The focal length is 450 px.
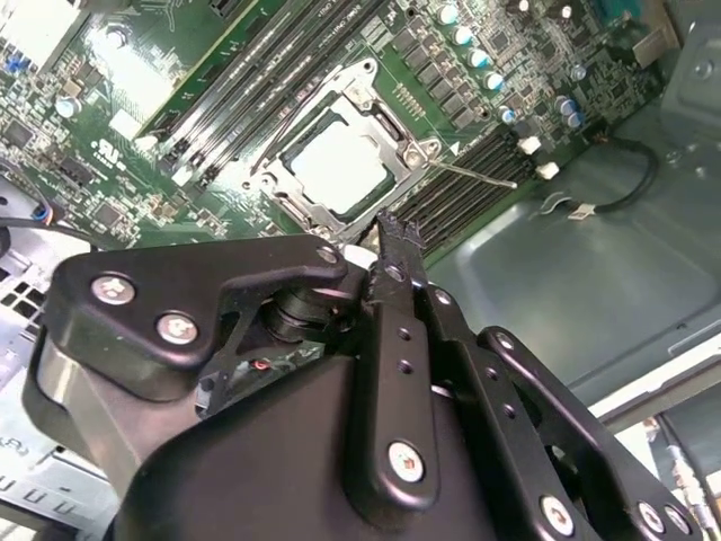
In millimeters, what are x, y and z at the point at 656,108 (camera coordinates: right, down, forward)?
(160, -86, 237)

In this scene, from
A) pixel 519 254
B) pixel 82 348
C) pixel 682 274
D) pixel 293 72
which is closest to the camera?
pixel 82 348

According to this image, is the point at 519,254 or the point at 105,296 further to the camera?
the point at 519,254

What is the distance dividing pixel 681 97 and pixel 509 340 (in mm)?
152

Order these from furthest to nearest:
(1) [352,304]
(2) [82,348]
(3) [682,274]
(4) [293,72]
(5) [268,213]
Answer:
(5) [268,213]
(4) [293,72]
(3) [682,274]
(1) [352,304]
(2) [82,348]

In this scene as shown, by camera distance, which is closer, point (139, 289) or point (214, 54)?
point (139, 289)

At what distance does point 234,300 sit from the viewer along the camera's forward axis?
0.089 metres

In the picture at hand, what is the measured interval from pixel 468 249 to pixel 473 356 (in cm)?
19.4

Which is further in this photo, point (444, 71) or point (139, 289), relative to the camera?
point (444, 71)

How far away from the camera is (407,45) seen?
21.9cm

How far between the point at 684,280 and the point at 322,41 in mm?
192

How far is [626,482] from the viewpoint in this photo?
0.084 metres

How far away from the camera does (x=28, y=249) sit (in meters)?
0.288

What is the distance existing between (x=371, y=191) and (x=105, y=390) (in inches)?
8.22

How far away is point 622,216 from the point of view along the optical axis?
0.701 feet

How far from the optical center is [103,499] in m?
0.274

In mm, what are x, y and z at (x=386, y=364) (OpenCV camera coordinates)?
(5, 17, 80)

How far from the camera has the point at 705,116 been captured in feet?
0.584

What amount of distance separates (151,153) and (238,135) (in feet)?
0.166

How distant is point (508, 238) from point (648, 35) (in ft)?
0.387

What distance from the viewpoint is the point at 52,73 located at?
0.729 ft

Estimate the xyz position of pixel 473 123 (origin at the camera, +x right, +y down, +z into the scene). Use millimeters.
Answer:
(64, -80, 247)

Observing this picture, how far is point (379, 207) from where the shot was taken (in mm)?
268
